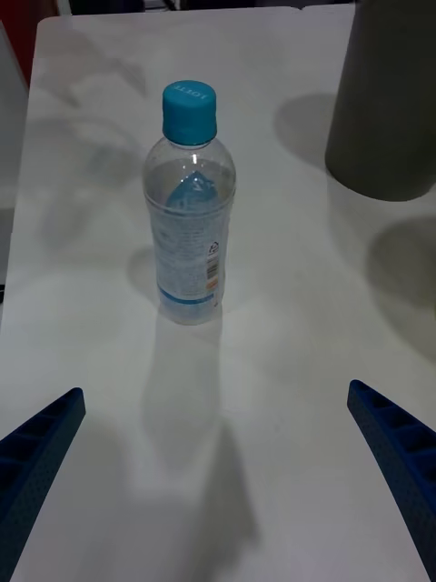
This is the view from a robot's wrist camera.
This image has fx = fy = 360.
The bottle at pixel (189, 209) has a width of 5.9 cm.
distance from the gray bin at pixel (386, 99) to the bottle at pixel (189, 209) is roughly 28.9 cm
